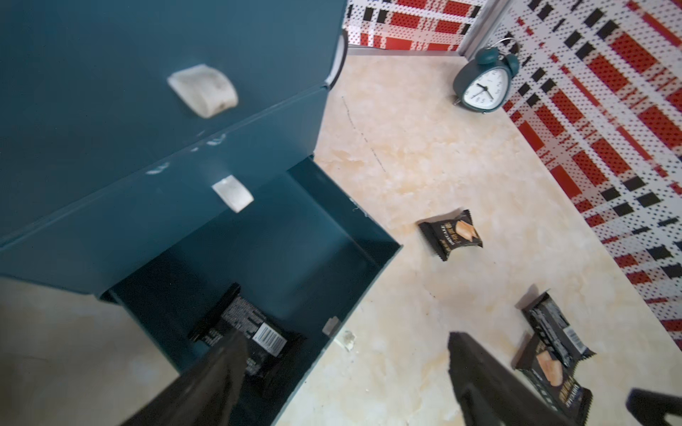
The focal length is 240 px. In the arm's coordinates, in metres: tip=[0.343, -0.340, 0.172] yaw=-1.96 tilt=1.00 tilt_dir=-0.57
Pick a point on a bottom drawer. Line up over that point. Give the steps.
Bottom drawer: at (304, 252)
Spot straight below the gripper: (301, 350)
Gap right in the image ≈ -0.004 m
Gap up in the image ≈ 0.090 m
Image right, in the arm's axes = (cos(yaw), sin(yaw)) = (cos(-1.96), sin(-1.96)) = (-0.379, -0.925)
Image up, in the arm's axes = (-sin(yaw), cos(yaw)) = (0.925, -0.379)
Move = gap right * image right + gap up * image up = -0.004 * (-0.379, -0.925) + 0.090 * (0.925, -0.379) = (0.085, -0.030) m
Target = tip + move = (0.343, -0.340) + (0.085, -0.030) = (0.428, -0.370) m
Distance to move = sqrt(0.085^2 + (-0.030)^2) = 0.090 m
Lined up before the move (within 0.02 m)? 0.090 >= 0.02, so no
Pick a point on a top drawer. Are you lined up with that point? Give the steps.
Top drawer: at (96, 117)
Spot straight below the gripper: (301, 350)
Gap right in the image ≈ -0.097 m
Gap up in the image ≈ 0.065 m
Image right, in the arm's axes = (cos(yaw), sin(yaw)) = (cos(-1.96), sin(-1.96)) = (-0.379, -0.925)
Image up, in the arm's axes = (-sin(yaw), cos(yaw)) = (0.925, -0.379)
Move = gap right * image right + gap up * image up = -0.097 * (-0.379, -0.925) + 0.065 * (0.925, -0.379) = (0.097, 0.065) m
Target = tip + move = (0.343, -0.340) + (0.097, 0.065) = (0.440, -0.275) m
Distance to move = sqrt(0.097^2 + 0.065^2) = 0.117 m
Lined up (within 0.02 m)? 0.117 >= 0.02, so no
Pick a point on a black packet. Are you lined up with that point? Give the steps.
Black packet: at (448, 234)
Spot straight below the gripper: (301, 350)
Gap right in the image ≈ 0.179 m
Gap up in the image ≈ 0.123 m
Image right, in the arm's axes = (cos(yaw), sin(yaw)) = (cos(-1.96), sin(-1.96)) = (-0.379, -0.925)
Image up, in the arm's axes = (-sin(yaw), cos(yaw)) = (0.925, -0.379)
Move = gap right * image right + gap up * image up = 0.179 * (-0.379, -0.925) + 0.123 * (0.925, -0.379) = (0.046, -0.212) m
Target = tip + move = (0.343, -0.340) + (0.046, -0.212) = (0.389, -0.552) m
Distance to move = sqrt(0.046^2 + (-0.212)^2) = 0.217 m
Lined up (within 0.02 m)? 0.217 >= 0.02, so no
